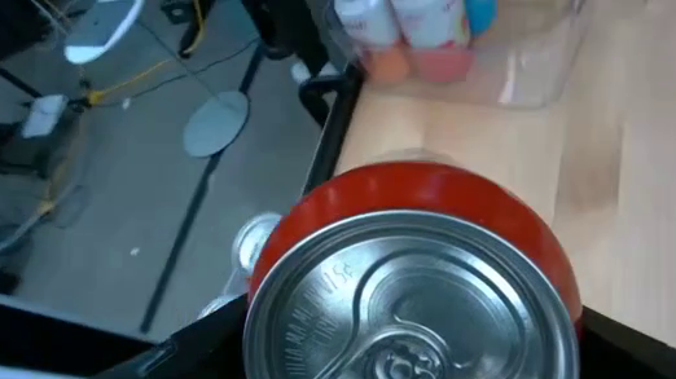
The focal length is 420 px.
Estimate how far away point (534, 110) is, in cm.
41.9
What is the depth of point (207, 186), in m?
1.981
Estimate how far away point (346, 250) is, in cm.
6.9
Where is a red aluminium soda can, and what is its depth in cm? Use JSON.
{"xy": [413, 342], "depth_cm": 7.0}
